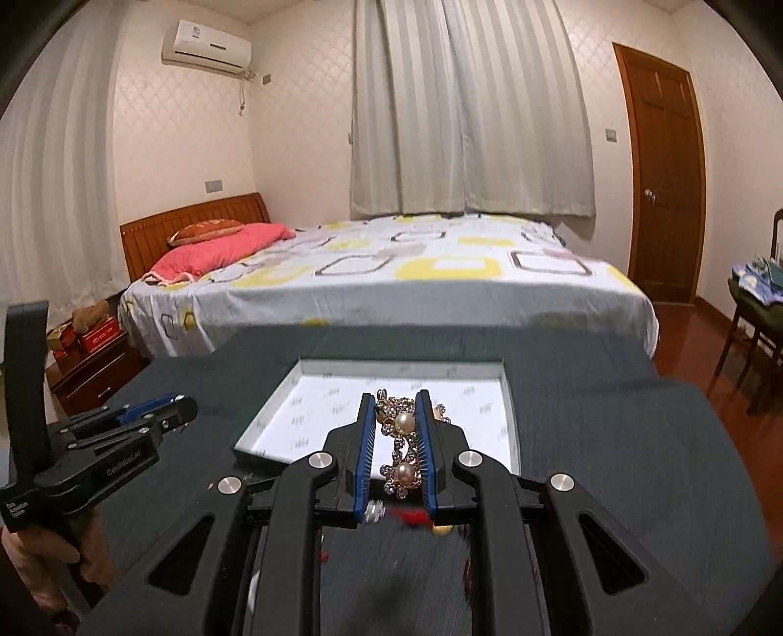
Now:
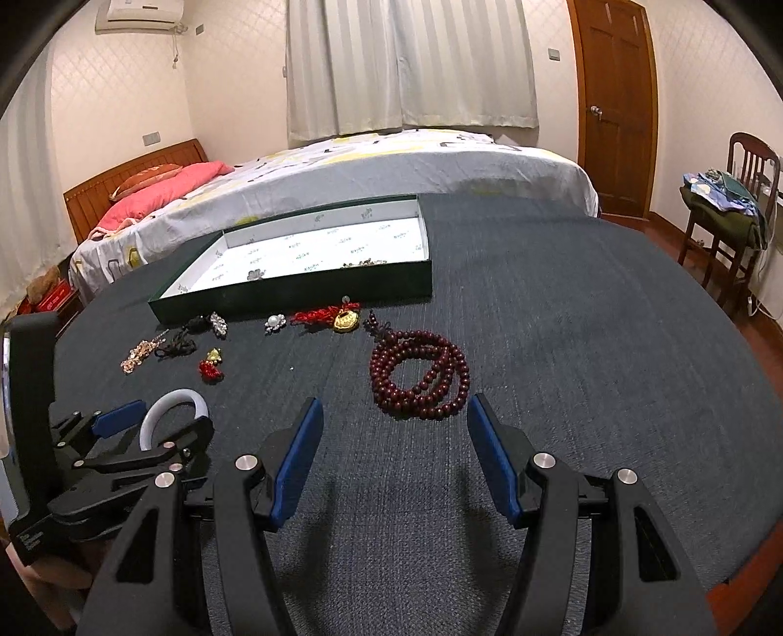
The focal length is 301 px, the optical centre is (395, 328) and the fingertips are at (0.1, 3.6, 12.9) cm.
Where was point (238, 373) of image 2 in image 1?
[342, 558]
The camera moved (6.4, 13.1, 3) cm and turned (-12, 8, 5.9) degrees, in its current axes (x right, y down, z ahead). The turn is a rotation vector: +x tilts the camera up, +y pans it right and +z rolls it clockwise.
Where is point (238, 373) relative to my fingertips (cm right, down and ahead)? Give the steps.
Same point in image 1: (342, 558)
Lens distortion: too large to triangulate
Estimated depth ≈ 21.3 cm
Right of the camera ≈ -12.5 cm
Down from the camera ≈ 3.6 cm
From the fingertips = (right, down, depth) - fingertips = (-12.5, 3.6, 21.3) - (0.1, 3.6, 12.9) = (-12.6, 0.0, 8.4) cm
Between the fingers? no
